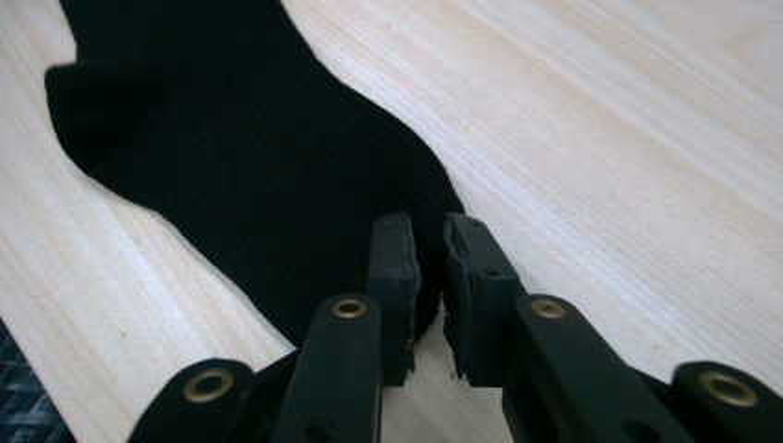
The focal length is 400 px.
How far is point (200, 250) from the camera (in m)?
0.114
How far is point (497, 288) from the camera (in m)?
0.074
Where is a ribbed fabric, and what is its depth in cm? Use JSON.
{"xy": [207, 120], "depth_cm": 13.0}
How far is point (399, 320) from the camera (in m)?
0.076
